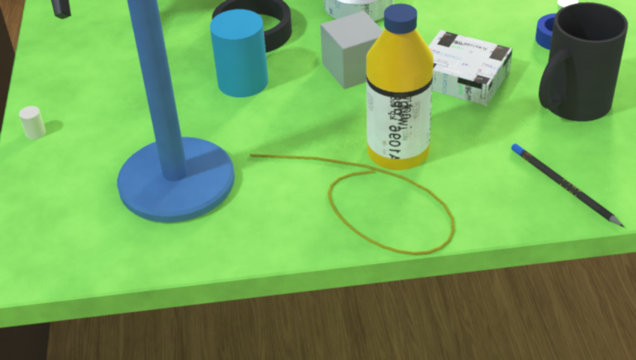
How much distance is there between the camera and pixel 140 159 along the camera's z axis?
975 mm

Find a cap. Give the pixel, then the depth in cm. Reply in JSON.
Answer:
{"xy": [32, 122], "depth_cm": 101.1}

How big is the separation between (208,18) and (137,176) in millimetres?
298

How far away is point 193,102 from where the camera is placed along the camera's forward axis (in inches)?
41.79

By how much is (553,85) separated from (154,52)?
0.414 metres

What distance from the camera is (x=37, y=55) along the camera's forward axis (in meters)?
1.139

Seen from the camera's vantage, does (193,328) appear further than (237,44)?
Yes

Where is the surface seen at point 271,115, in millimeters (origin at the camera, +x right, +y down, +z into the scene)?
(-50, -68, 1039)

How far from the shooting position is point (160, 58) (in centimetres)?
85.5

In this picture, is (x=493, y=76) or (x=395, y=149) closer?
(x=395, y=149)

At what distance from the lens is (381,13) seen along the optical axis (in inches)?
45.33

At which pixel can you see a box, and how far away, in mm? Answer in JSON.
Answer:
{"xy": [468, 67], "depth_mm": 1039}

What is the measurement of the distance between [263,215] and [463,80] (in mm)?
266

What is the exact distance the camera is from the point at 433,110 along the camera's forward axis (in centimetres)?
103.4

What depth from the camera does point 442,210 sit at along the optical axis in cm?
92.5

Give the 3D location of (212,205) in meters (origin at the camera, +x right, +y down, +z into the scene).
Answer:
(-0.100, 0.025, 0.931)

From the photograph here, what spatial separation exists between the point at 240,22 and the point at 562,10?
33.3cm

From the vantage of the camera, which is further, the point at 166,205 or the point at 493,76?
the point at 493,76

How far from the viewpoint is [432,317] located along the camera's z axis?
2031 mm
